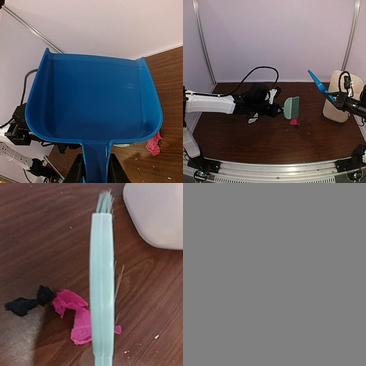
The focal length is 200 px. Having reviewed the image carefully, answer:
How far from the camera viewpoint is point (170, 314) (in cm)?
31.8

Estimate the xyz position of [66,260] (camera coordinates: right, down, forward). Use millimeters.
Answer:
(-37, -21, 299)

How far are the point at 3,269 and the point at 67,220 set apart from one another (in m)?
0.140

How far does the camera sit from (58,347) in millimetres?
234

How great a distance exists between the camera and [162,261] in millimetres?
375

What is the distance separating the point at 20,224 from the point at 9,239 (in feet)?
0.107

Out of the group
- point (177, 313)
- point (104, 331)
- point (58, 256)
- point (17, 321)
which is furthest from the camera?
point (177, 313)

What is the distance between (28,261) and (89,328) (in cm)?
12.5

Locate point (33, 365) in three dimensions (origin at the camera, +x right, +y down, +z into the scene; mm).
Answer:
(-68, 104, 213)

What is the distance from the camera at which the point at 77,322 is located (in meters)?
0.246

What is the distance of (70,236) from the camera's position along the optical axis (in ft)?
1.062

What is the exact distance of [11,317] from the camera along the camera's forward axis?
23.1cm

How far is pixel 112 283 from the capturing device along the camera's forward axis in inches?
3.21

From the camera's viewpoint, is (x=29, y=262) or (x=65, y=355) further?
(x=29, y=262)

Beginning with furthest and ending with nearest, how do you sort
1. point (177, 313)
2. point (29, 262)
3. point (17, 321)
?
point (177, 313), point (29, 262), point (17, 321)

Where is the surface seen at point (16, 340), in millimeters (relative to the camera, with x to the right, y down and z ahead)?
(-89, 77, 220)

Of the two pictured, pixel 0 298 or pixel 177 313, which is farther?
pixel 177 313

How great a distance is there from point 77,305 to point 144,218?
0.211 metres

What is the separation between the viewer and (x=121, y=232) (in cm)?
36.9

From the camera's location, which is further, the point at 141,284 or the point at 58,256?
the point at 141,284

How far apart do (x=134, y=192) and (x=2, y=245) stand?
0.865 ft

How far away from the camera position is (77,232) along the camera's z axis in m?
0.332
